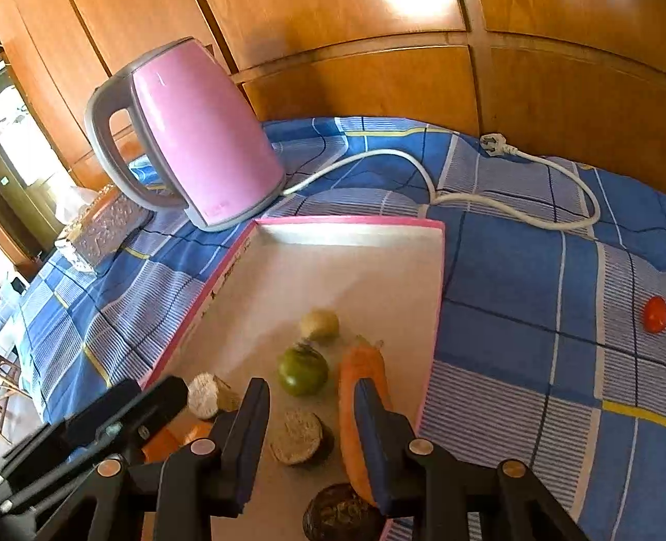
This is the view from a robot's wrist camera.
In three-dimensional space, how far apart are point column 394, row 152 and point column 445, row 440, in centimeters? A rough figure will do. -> I'd say 34cm.
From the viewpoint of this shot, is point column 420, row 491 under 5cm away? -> no
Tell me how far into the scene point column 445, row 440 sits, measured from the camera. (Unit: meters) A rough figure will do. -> I'd say 0.16m.
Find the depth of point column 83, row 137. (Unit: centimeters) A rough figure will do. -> That's 78cm.
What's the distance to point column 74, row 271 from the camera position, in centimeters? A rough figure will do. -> Depth: 51cm.
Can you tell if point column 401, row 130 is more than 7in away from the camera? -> yes
